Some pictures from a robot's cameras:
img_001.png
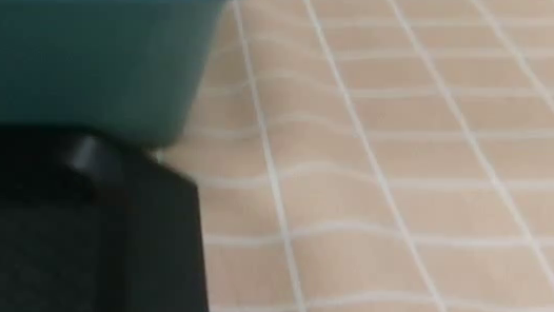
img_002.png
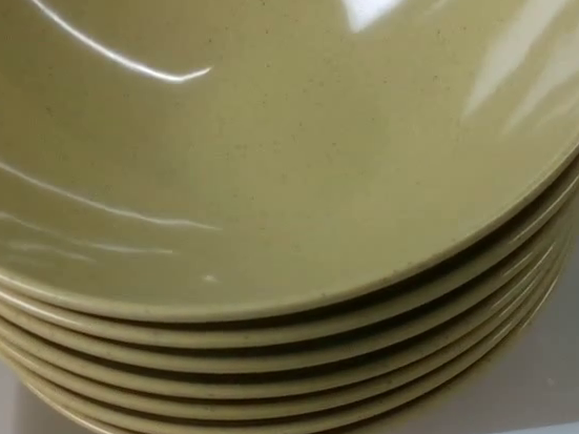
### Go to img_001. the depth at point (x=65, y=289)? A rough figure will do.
34 centimetres

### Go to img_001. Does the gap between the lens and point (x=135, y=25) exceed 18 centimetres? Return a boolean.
True

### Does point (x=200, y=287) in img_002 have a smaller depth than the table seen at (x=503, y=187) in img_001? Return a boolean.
True

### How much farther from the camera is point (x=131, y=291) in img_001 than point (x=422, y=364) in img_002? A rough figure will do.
4 centimetres

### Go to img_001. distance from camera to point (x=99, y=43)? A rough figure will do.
37 centimetres

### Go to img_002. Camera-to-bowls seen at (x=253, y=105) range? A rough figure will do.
36 centimetres

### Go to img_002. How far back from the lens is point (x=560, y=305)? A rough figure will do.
39 centimetres

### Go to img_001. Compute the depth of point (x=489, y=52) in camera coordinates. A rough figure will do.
53 centimetres

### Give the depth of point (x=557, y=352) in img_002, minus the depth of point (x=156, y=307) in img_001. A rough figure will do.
7 centimetres

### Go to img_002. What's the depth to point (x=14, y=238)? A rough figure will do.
29 centimetres

